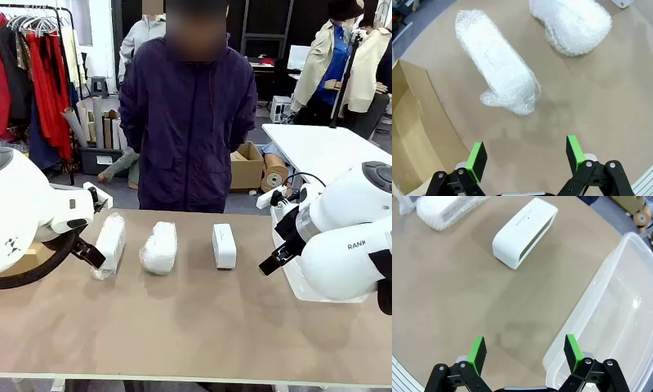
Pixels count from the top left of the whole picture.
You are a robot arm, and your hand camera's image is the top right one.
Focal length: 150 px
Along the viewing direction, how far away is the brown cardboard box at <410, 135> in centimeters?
The camera is separated from the brown cardboard box at <410, 135> by 28.3 centimetres.

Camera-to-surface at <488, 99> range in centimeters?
Relative to the camera, the surface at <488, 99> sits at a depth of 17.7 centimetres.

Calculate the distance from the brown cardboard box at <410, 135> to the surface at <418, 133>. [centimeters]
The distance of the brown cardboard box at <410, 135> from the surface at <418, 133> is about 3.4 centimetres.

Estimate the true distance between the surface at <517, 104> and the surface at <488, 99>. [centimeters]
The surface at <517, 104> and the surface at <488, 99> sit about 4.9 centimetres from each other.

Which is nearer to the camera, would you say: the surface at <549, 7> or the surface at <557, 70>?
Of the surface at <557, 70> and the surface at <549, 7>, the one nearer the lens is the surface at <549, 7>.

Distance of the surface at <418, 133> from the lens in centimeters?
As far as I can tell, the surface at <418, 133> is 27.9 centimetres from the camera.

